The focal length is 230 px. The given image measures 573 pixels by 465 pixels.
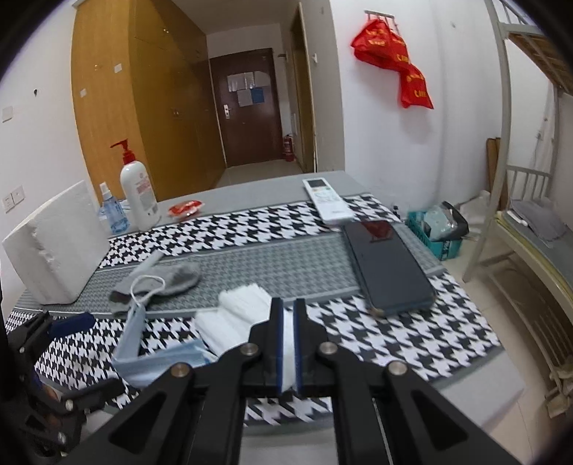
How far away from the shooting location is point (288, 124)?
3.505 metres

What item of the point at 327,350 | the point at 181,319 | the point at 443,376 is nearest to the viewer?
the point at 327,350

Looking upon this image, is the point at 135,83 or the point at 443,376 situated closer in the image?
the point at 443,376

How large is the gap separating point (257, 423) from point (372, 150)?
1.418 meters

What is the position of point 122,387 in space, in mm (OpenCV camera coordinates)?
(-160, 146, 134)

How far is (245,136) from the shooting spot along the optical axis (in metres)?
3.553

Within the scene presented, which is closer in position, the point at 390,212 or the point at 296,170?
the point at 390,212

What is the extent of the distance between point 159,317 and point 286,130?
3.818m

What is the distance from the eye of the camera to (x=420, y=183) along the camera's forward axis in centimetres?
138.4

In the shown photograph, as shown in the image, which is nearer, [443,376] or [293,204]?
[443,376]

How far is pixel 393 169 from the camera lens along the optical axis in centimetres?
132.1

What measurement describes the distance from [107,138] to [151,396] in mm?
1758

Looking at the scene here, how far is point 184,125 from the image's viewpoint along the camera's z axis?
1.936 metres

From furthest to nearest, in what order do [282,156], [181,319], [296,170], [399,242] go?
1. [282,156]
2. [296,170]
3. [399,242]
4. [181,319]

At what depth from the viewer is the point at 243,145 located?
363.0 centimetres

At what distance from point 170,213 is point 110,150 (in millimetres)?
1330

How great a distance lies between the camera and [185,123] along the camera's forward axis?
6.433ft

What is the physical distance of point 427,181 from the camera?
137.5cm

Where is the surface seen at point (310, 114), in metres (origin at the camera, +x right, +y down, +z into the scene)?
(0.283, -1.435, 2.450)

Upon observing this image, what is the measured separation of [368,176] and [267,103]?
278.1 cm

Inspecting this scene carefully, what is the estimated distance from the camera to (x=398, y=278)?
211 mm

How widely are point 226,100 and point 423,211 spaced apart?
3338 mm

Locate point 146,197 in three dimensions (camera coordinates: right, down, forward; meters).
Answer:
(-0.288, -0.077, 0.396)
